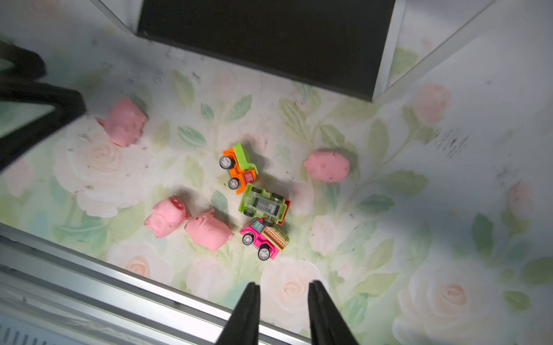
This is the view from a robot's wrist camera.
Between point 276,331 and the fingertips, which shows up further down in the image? Point 276,331.
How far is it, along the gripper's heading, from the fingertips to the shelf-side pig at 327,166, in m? 0.132 m.
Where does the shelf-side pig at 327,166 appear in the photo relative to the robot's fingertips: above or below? Above.
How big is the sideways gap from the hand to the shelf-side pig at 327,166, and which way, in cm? 5.2 cm right.
